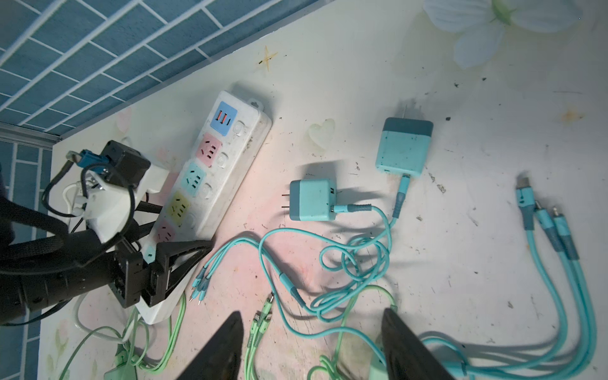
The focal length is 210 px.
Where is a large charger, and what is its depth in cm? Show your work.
Position in the image: (404, 151)
Opposite edges: (380, 141), (427, 150)
Size in pixels = √((427 - 380)² + (150 - 141)²) = 48 px
Physical size ≈ 4.1 cm
Distance = focal length · physical size / size in pixels = 210 · 4.1 / 48 = 17.9 cm
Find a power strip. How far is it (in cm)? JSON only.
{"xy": [244, 154], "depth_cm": 26.5}
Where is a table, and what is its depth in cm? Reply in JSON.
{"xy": [487, 108], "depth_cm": 19.2}
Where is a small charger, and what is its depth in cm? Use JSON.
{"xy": [310, 200], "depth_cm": 22.1}
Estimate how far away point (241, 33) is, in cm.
33.4
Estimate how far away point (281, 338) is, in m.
0.251
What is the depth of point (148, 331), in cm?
34.0
